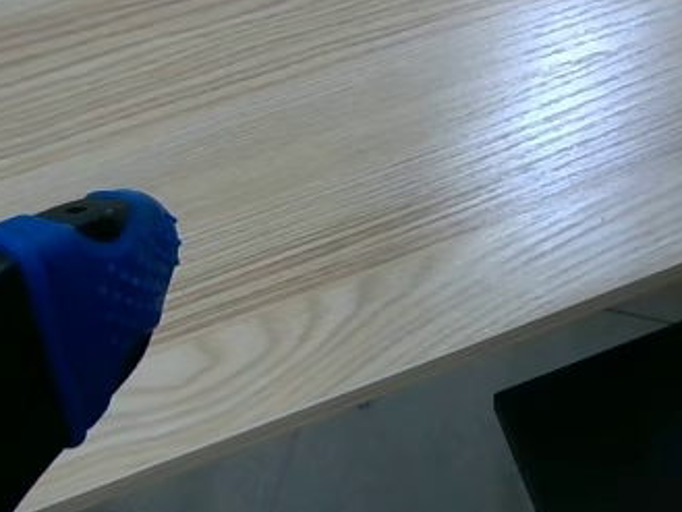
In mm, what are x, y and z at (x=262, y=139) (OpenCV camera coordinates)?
(-28, -42, 298)

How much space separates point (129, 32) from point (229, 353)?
0.144m

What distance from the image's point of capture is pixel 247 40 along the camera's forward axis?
31.8cm

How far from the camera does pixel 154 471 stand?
26.0 centimetres

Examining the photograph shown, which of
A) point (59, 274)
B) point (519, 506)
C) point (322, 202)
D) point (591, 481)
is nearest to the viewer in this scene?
point (59, 274)

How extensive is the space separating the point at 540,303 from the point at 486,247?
0.085ft

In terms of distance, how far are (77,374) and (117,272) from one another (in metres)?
0.012

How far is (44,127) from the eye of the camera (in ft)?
1.037

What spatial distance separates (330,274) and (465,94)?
83mm

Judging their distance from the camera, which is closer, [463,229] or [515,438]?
[463,229]

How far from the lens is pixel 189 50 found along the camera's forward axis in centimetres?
32.0

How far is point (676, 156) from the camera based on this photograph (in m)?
0.268

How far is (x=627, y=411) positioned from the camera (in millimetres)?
453

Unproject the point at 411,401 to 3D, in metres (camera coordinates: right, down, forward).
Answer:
(0.080, 0.161, 0.922)

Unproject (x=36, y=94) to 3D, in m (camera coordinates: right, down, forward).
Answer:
(-0.117, -0.063, 0.323)

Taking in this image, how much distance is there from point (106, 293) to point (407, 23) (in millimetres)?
235

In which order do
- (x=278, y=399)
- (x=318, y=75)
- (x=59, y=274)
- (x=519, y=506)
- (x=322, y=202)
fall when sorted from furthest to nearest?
(x=519, y=506), (x=318, y=75), (x=322, y=202), (x=278, y=399), (x=59, y=274)

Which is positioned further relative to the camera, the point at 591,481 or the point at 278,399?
the point at 591,481

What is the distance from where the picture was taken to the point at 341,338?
10.32 inches

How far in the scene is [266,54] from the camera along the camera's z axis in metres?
0.313

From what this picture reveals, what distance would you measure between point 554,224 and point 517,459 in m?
0.236

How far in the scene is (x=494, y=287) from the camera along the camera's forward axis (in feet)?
0.854

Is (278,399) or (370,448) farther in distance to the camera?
(370,448)
